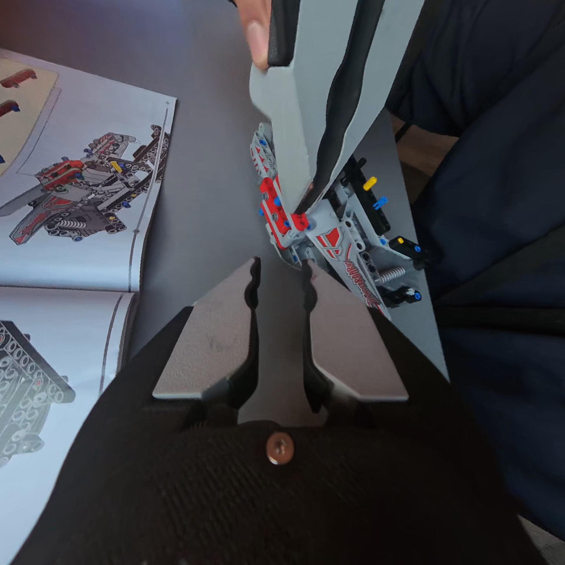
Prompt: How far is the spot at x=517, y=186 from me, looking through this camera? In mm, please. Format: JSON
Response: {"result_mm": 197}

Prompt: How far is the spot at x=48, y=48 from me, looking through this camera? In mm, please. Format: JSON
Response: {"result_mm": 195}

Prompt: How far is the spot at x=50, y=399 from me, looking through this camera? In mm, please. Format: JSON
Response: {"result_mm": 107}

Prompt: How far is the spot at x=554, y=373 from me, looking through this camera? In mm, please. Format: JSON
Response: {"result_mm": 169}

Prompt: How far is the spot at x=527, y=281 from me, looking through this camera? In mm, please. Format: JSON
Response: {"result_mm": 183}

